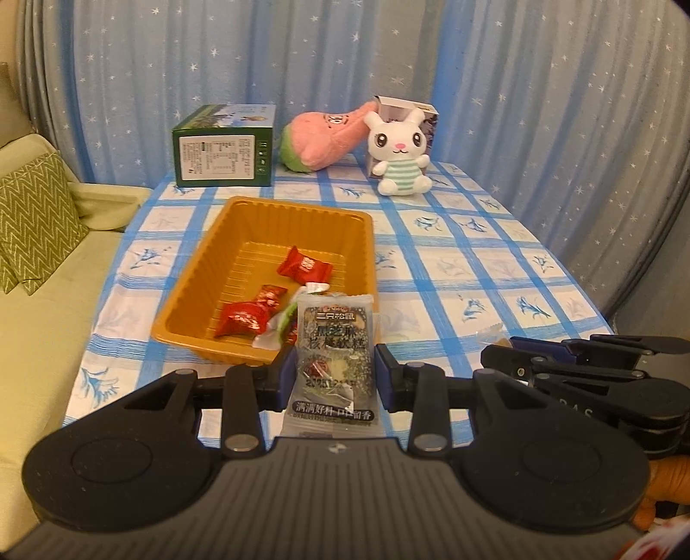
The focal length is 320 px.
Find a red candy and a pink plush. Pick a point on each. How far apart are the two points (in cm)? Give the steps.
Red candy: at (298, 267), depth ≈ 41.6 cm
Pink plush: at (315, 141), depth ≈ 64.2 cm
Offset across the image ≈ 27.2 cm
Depth offset = 64.2 - 41.6 = 22.6 cm
Total distance = √(offset across the image² + depth offset²) = √(27.2² + 22.6²) = 35.4 cm
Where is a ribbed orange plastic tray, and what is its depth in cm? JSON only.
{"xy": [252, 234], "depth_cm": 48.0}
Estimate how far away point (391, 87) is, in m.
0.753
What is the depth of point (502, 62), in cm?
68.1
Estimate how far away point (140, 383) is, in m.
0.279
